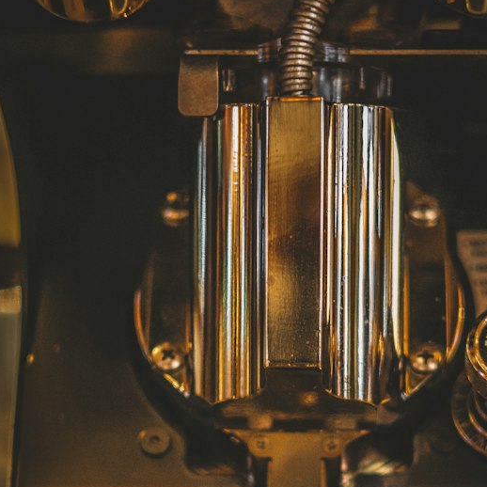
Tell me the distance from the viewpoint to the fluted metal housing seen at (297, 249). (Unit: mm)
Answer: 580
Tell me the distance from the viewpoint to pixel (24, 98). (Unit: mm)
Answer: 621
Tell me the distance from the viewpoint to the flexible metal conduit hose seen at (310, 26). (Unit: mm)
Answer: 594
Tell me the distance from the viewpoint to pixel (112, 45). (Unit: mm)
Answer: 619
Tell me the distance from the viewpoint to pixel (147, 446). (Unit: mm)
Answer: 605
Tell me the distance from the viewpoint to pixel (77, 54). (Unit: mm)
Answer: 619
